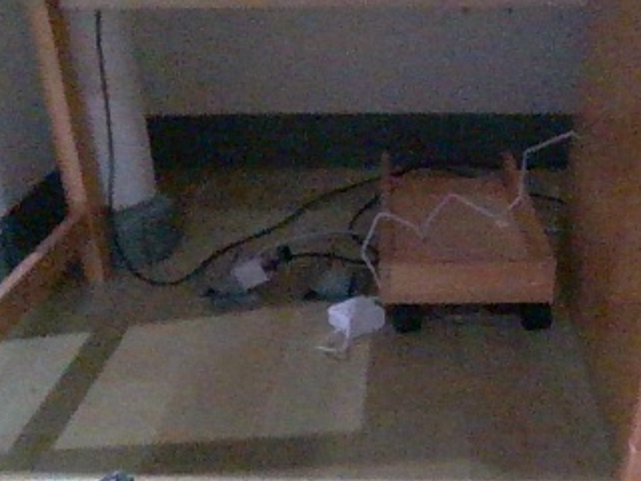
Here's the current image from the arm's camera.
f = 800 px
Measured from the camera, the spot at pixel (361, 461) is 0.9 meters away.
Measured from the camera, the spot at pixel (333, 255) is 1.4 meters away.
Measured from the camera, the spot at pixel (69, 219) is 1.3 meters away.
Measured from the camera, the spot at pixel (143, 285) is 1.3 meters away.
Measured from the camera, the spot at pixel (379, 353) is 1.1 meters away.
